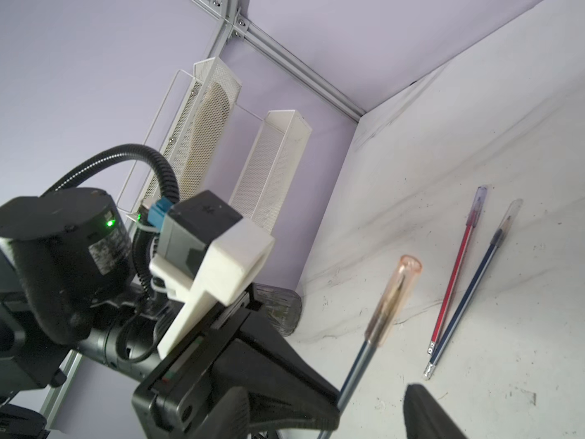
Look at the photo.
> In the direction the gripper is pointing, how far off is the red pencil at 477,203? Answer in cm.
25.2 cm
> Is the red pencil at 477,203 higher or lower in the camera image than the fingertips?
higher
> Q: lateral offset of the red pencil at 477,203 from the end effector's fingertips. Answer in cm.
right by 18.1 cm
